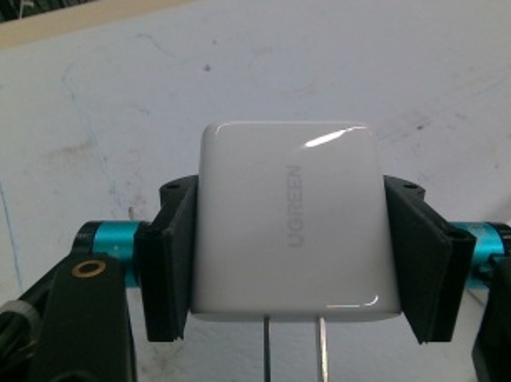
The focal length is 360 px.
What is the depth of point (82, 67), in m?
0.26
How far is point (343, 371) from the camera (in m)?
0.15
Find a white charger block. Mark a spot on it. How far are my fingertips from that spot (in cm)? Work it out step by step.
Where the fingertips would meet: at (286, 224), depth: about 11.4 cm
White charger block: at (293, 257), depth: about 9.0 cm
Forward = object depth - fingertip depth = 9.0 - 11.4 = -2.4 cm
Right of the fingertips: about 0.0 cm
Down from the fingertips: about 0.7 cm
Total distance = sqrt(forward^2 + right^2 + down^2) = sqrt((-2.4)^2 + 0.0^2 + 0.7^2) = 2.5 cm
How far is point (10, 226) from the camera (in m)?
0.18
